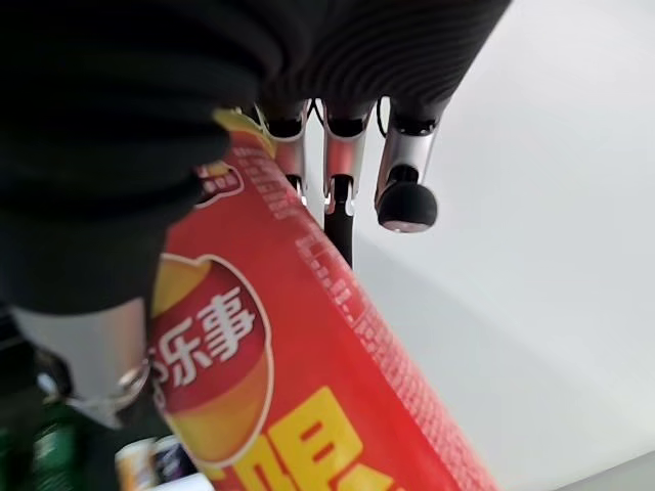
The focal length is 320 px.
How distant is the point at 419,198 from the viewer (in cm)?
12.4

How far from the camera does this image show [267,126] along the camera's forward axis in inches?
4.82

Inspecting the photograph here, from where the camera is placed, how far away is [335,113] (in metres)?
0.119

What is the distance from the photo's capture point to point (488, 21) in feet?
0.199

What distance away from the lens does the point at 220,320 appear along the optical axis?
82 mm

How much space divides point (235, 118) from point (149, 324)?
0.068m

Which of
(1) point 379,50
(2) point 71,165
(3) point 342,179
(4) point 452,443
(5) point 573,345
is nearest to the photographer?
(2) point 71,165

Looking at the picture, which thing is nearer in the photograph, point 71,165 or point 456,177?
point 71,165

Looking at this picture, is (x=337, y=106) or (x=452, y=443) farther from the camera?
(x=337, y=106)

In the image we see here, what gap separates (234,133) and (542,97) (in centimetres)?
61.0

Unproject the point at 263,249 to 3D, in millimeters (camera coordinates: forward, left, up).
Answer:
(88, 13, 3)

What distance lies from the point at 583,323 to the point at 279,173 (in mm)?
659

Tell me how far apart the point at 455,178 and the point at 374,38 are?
0.563 m

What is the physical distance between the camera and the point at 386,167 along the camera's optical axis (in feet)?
0.420

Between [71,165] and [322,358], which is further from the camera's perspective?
[322,358]

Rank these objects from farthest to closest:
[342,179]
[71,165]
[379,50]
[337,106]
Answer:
[342,179] → [337,106] → [379,50] → [71,165]

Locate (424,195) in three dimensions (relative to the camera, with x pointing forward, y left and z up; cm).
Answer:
(12.5, -4.3, 2.5)

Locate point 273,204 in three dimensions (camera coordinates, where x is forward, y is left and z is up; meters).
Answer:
(0.095, 0.011, 0.017)

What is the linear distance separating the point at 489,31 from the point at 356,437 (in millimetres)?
91

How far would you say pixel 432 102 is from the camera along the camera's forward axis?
0.295 feet

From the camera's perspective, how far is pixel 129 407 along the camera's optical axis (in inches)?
3.02

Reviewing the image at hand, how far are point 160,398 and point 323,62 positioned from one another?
8.9 cm

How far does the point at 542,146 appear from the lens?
0.525 meters
